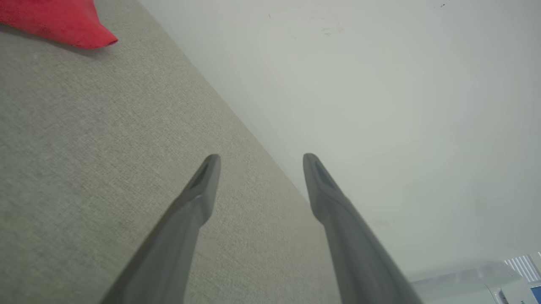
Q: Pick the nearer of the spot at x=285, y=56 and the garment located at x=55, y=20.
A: the garment located at x=55, y=20
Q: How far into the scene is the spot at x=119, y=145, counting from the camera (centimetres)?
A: 19.2 cm
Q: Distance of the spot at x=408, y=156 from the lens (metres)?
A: 0.647 m
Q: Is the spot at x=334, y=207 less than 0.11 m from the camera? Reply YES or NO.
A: YES
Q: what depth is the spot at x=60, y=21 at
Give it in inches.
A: 6.7 in
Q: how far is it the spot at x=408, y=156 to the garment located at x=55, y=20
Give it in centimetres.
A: 80.6 cm
